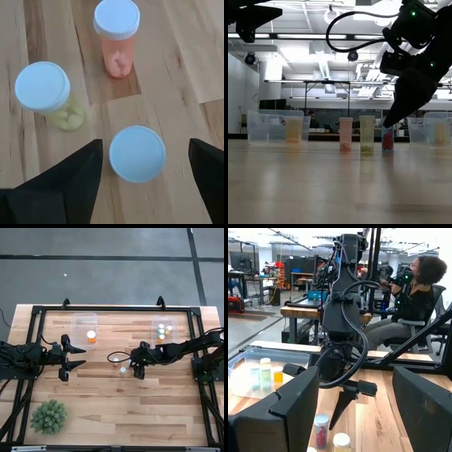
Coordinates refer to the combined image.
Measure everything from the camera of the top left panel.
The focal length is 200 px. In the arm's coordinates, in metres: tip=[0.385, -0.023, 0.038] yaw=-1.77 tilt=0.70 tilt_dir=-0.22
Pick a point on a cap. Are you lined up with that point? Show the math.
Cap: pixel (137, 154)
Where the gripper would land if it went straight down: (150, 145)
Offset right in the picture: about -0.008 m
Offset up in the picture: about -0.007 m
Picture right, in the arm's axes = (cos(yaw), sin(yaw)) = (cos(-1.77), sin(-1.77)) = (-0.198, -0.980)
Picture up, in the arm's axes = (-sin(yaw), cos(yaw)) = (0.980, -0.198)
Move = offset right * picture right + offset up * picture up = -0.008 * (-0.198, -0.980) + (-0.007) * (0.980, -0.198) = (-0.005, 0.009) m
Target = tip + move = (0.385, -0.023) + (-0.005, 0.009) = (0.380, -0.014) m
Length of the move = sqrt((-0.005)^2 + 0.009^2) = 0.010 m
Lined up (within 0.02 m)? 0.010 < 0.02, so yes
